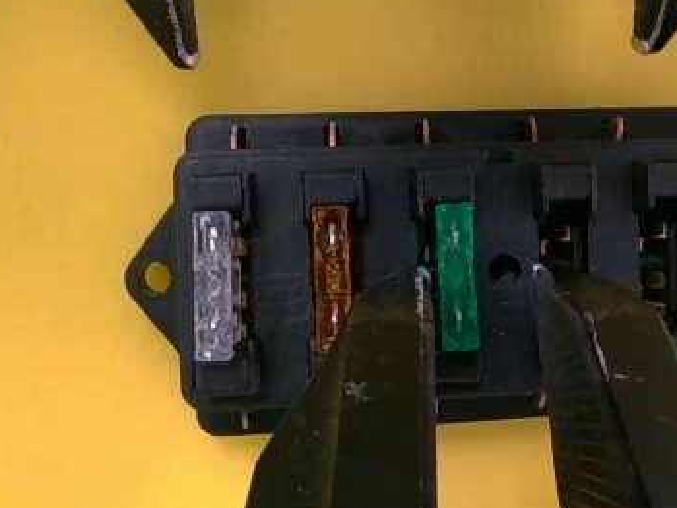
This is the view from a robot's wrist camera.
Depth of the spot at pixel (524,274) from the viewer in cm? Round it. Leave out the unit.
11
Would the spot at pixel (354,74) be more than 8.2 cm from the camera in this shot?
yes
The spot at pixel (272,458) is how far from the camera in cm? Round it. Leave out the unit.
7
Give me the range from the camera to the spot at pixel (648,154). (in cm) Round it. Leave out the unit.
11
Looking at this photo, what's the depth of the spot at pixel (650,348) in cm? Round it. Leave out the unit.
7
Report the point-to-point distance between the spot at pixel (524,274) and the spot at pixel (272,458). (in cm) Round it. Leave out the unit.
5
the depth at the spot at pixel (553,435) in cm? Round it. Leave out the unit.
10
